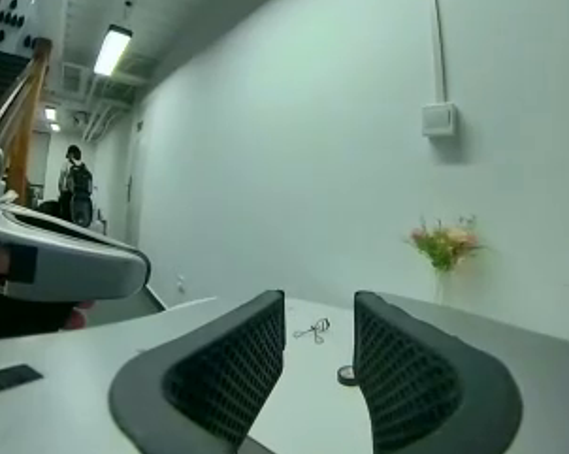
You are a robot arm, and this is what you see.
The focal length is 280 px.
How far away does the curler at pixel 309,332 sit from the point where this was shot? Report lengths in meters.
0.782 m
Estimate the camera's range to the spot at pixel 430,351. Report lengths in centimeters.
7.3 cm
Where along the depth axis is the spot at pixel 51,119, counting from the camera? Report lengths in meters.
3.955 m
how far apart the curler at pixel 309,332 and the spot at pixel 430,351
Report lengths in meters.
0.753 m
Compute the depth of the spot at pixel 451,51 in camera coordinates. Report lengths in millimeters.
615 mm
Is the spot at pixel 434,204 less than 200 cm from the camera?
yes
